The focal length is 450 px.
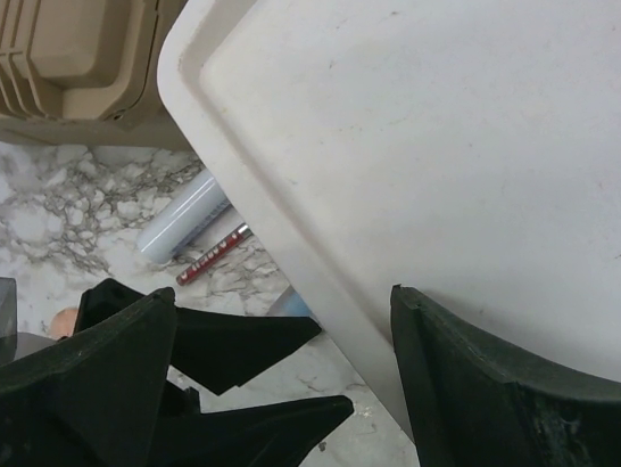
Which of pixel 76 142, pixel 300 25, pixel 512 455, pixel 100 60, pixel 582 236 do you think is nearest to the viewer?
pixel 512 455

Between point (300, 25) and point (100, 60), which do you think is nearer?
point (300, 25)

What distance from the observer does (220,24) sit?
0.636 feet

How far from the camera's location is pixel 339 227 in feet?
0.543

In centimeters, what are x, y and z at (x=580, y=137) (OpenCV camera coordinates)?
(8.2, -2.9, 13.5)

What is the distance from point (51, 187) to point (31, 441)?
62.7 cm

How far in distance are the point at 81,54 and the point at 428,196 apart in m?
0.253

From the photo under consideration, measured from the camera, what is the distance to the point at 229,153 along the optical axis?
7.08 inches

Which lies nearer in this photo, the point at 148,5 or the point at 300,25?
the point at 300,25

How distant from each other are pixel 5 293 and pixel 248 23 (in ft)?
0.480

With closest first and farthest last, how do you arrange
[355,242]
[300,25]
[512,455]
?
[512,455]
[355,242]
[300,25]

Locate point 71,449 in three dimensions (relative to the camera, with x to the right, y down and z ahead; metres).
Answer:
(-0.044, 0.040, 0.080)

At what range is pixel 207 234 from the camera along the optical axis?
1.594 ft

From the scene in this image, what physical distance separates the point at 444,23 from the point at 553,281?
0.095 meters

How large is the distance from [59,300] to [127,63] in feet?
1.285

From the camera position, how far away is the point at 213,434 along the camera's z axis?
18.3cm

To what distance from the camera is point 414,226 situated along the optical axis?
6.06 inches

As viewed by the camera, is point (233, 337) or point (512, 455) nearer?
point (512, 455)

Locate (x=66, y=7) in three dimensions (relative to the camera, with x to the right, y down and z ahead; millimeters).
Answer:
(-162, -150, 291)

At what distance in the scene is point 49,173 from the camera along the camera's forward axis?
2.002ft

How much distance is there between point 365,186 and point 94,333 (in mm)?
101

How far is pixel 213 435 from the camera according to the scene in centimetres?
18.3

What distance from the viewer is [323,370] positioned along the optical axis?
41.2cm
